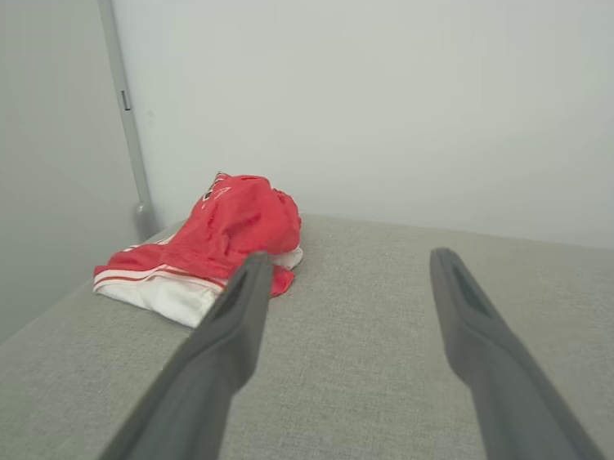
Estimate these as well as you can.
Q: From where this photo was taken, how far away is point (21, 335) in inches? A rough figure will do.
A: 15
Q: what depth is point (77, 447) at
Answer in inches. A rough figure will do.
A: 10
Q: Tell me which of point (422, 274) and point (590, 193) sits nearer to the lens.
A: point (422, 274)
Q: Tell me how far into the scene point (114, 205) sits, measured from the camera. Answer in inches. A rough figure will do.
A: 32
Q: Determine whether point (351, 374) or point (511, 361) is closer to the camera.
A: point (511, 361)
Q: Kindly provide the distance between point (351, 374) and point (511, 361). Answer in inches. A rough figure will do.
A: 9
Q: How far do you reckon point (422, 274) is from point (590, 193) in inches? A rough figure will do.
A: 17
